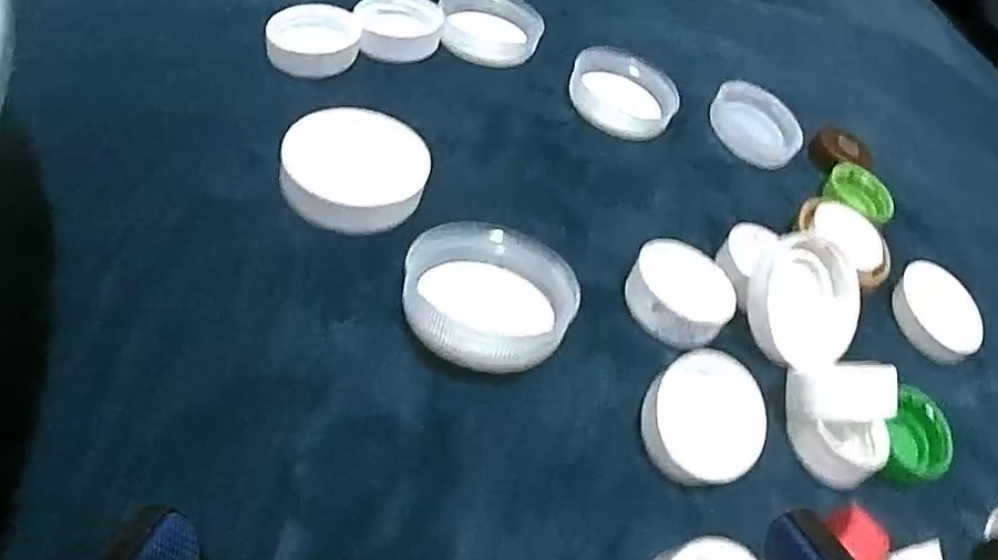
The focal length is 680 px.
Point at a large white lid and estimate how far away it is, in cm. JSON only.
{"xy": [357, 168], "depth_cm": 17.4}
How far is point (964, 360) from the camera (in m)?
0.22
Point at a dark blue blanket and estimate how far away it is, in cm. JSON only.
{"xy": [291, 468], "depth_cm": 13.6}
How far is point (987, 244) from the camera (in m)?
0.27
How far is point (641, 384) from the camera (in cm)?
17.1
